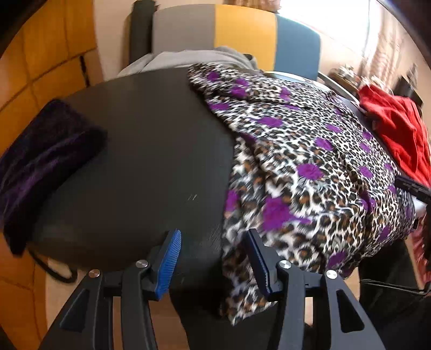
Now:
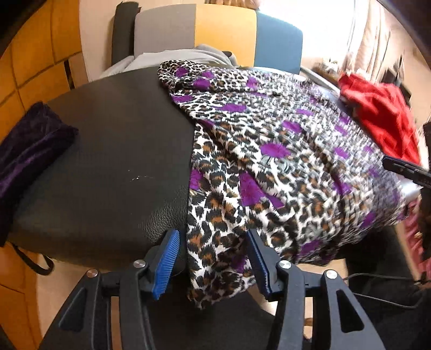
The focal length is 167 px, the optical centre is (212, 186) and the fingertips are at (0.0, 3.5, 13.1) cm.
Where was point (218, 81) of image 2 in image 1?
[254, 90]
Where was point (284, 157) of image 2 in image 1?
[318, 178]
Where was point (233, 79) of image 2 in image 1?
[267, 89]
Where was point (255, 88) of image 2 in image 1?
[288, 100]
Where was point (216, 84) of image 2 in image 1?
[252, 93]
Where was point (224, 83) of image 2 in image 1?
[259, 93]
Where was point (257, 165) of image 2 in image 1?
[295, 187]
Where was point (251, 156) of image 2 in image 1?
[288, 178]
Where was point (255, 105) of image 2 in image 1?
[290, 120]
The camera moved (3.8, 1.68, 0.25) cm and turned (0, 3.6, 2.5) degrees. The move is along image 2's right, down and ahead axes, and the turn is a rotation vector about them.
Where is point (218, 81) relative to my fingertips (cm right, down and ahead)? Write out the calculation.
In image 1: (254, 90)
Lens distortion: too large to triangulate
Depth by eye ≈ 25.1 cm
Right of the camera ≈ 1.1 cm
Down from the camera ≈ -18.6 cm
Offset = (right, down, depth) - fingertips = (1.1, -18.6, 25.1) - (0.0, 3.5, 13.1) = (1.1, -22.1, 12.0) cm
Would closing now pinch that exact spot? no
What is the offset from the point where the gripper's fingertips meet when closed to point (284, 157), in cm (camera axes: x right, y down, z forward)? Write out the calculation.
In image 1: (318, 178)
Lens distortion: too large to triangulate
Depth by eye ≈ 16.4 cm
Right of the camera ≈ 7.7 cm
Down from the camera ≈ -3.2 cm
Offset = (right, down, depth) - fingertips = (7.7, -3.2, 16.4) - (0.0, 3.5, 13.1) = (7.7, -6.7, 3.3) cm
Would closing now pinch that exact spot? no
